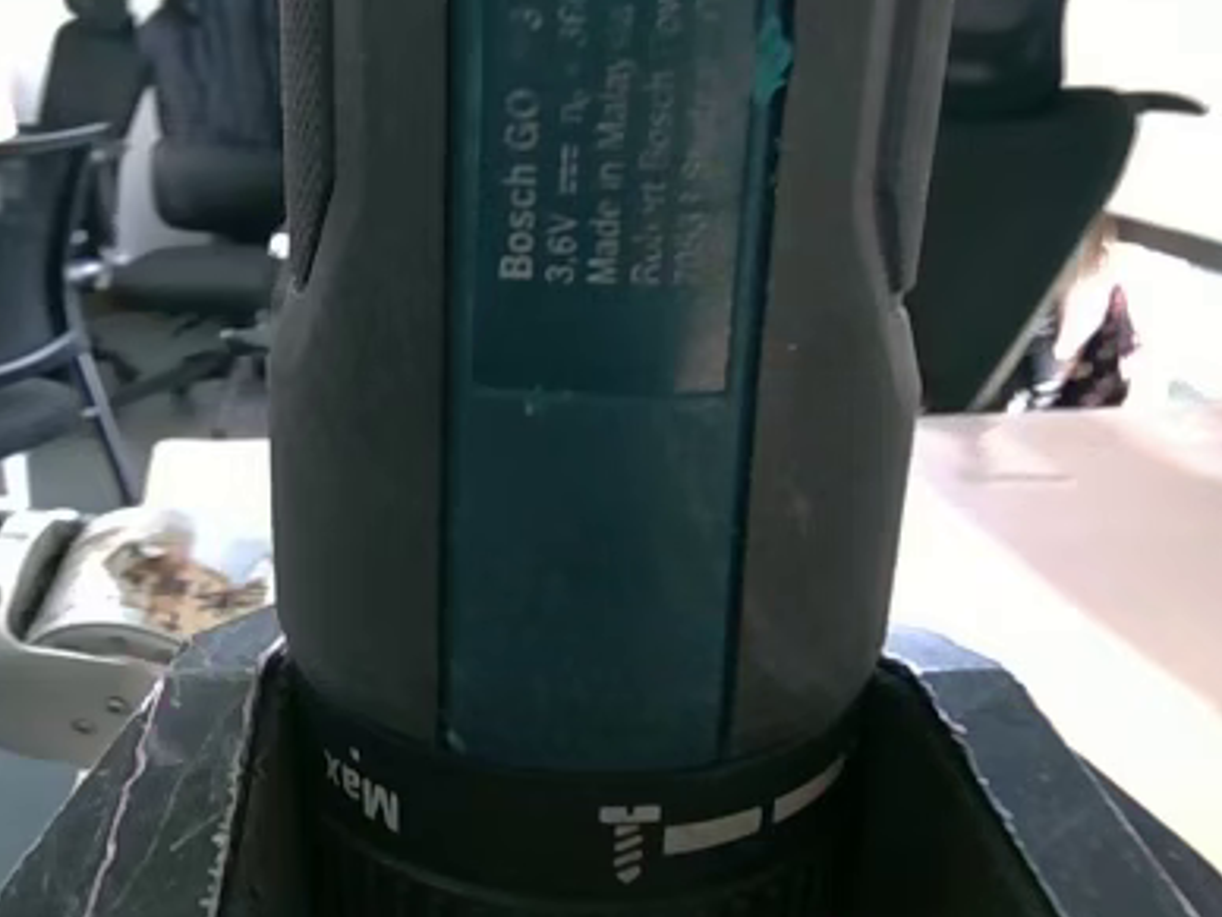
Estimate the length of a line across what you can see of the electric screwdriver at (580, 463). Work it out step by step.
Actual size ~ 3.5 cm
Edges: (274, 461), (904, 467)
Size in pixels = sqrt((904 - 274)**2 + (467 - 461)**2) = 630 px
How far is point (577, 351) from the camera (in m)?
0.061
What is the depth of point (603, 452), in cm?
6.2
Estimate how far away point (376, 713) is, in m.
0.070
